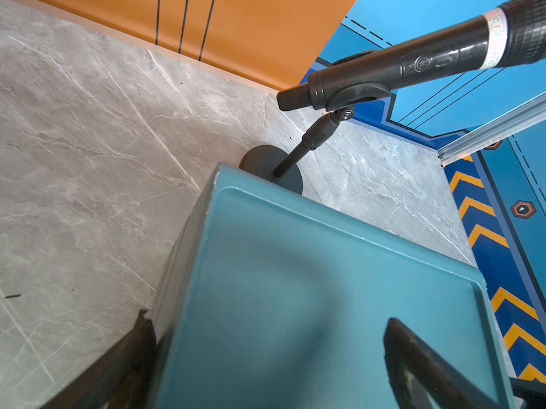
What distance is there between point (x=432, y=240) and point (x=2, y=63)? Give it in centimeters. about 77.9 cm
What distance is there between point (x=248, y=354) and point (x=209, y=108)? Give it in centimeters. about 36.9 cm
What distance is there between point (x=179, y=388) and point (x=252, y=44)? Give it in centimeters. about 46.8 cm
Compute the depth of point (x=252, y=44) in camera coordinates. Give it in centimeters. about 41.3 cm
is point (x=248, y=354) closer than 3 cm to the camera no
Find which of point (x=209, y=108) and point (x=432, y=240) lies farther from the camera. point (x=432, y=240)
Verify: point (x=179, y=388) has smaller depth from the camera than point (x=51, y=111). yes
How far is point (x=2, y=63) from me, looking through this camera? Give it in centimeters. about 26.6 cm
